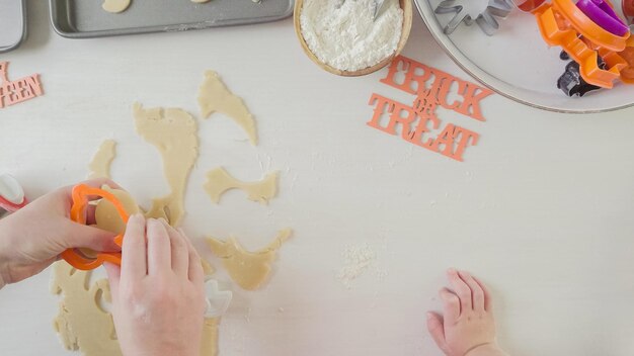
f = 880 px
the orange plastic cookie cutter at pixel x=80, y=217 depth: 958 mm
point x=536, y=43 depth: 993 mm
the orange 'trick or treat' sign at pixel x=426, y=106 depth: 1023 mm
the cookie dough scrap at pixel x=172, y=154 depth: 1034 mm
